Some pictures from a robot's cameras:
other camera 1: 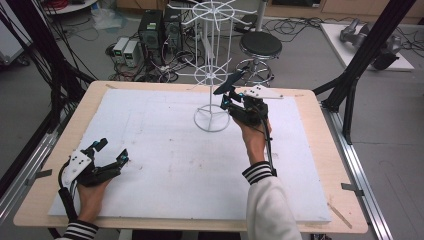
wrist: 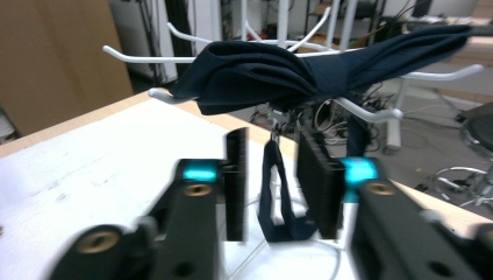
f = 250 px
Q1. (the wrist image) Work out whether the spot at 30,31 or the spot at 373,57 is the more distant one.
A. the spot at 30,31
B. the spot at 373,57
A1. A

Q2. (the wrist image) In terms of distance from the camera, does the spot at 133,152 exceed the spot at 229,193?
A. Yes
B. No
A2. A

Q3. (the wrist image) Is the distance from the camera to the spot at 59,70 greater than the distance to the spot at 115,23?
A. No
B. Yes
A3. A

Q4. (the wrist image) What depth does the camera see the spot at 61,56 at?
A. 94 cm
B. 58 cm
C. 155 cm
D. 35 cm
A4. C

